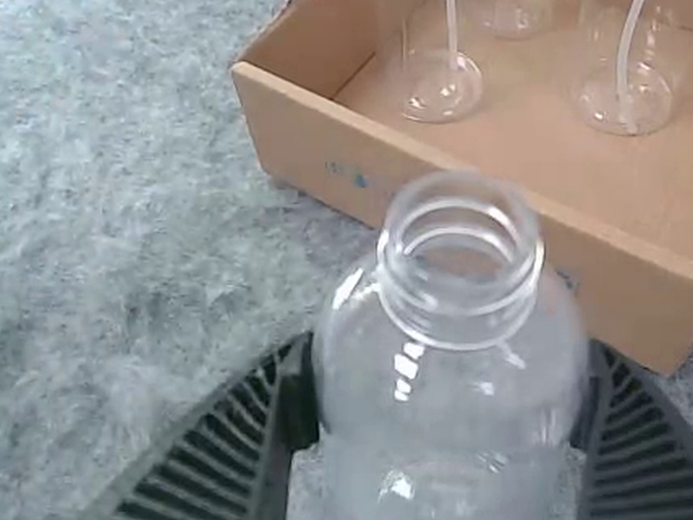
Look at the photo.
<question>Which is nearer to the camera, would you say: point <337, 376> or point <154, 234>?
a: point <154, 234>
b: point <337, 376></question>
<answer>b</answer>
<question>Which sits in front relative to the camera, point <261, 25> or point <141, 308>?
a: point <261, 25>
b: point <141, 308></question>
<answer>b</answer>
<question>How far does point <141, 154> sit from point <337, 376>?
a: 0.195m
b: 0.372m
c: 0.102m</question>
<answer>a</answer>
<question>What depth does the camera see point <198, 185> at?
a: 0.169m
b: 0.275m</question>
<answer>b</answer>
